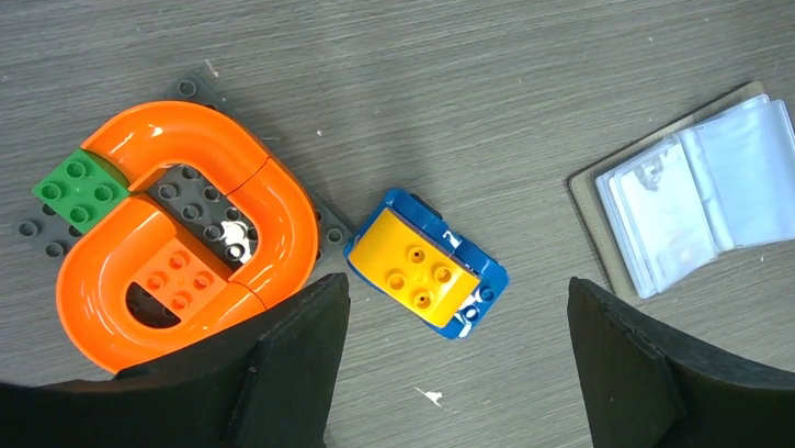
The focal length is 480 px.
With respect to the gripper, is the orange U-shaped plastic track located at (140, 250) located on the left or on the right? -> left
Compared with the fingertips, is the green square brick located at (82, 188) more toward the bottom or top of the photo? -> top
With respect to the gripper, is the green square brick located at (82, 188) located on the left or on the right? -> left
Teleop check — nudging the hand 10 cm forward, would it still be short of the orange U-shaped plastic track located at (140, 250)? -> no
